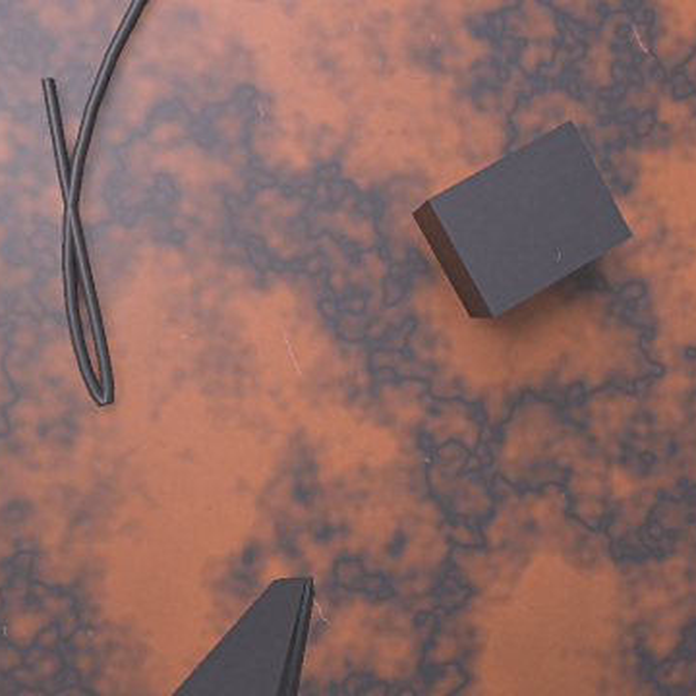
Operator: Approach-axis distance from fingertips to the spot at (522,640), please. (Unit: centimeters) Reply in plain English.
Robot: 12.4 centimetres along the approach axis.
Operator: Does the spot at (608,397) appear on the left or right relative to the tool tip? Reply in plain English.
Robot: Hmm, right.
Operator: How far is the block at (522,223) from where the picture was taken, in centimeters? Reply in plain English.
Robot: 28.2 centimetres from the camera.
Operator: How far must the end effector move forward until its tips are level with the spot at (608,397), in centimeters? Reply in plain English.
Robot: Approx. 17.4 centimetres.
